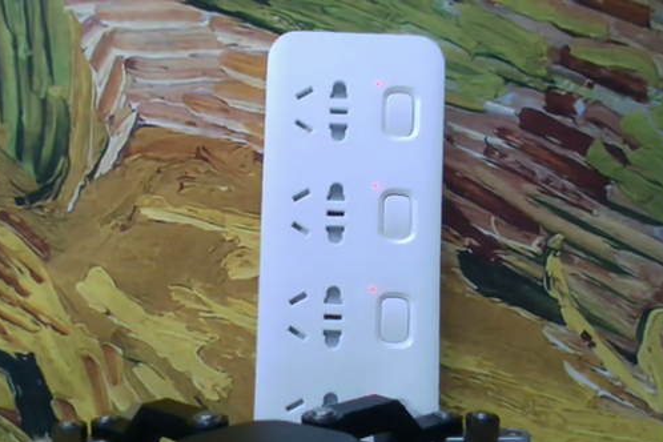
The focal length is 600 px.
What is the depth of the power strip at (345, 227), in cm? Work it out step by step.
Actual span ≈ 7.3 cm
Edge pixels: (262, 226), (440, 229)
Span in the image = √((440 - 262)² + (229 - 226)²) = 178 px
Distance = focal length · actual span / span in the image = 600 · 7.3 / 178 = 24.6 cm
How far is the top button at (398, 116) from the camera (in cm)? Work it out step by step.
Actual span ≈ 1.8 cm
Edge pixels: (398, 92), (398, 135)
Span in the image = 135 - 92 = 43 px
Distance = focal length · actual span / span in the image = 600 · 1.8 / 43 = 25.1 cm
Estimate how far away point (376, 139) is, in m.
0.25
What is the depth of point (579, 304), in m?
0.27
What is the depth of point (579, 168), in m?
0.28
